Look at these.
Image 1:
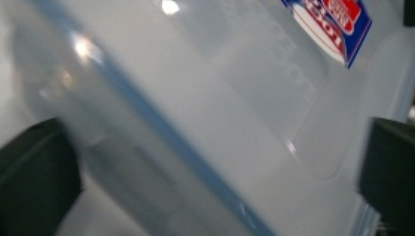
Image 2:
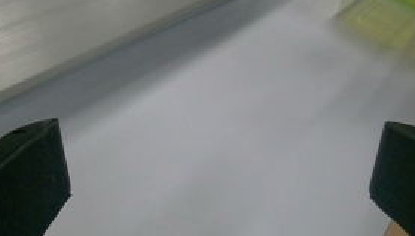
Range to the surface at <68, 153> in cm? 21.4
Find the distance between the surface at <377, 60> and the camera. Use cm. 35.0
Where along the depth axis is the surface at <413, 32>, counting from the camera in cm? 40.1
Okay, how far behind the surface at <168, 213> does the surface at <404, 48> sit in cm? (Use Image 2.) 17.6
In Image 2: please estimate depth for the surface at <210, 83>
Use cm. 28.2
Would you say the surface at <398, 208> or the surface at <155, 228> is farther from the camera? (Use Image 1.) surface at <155, 228>
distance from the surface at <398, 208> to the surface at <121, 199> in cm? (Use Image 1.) 9.4
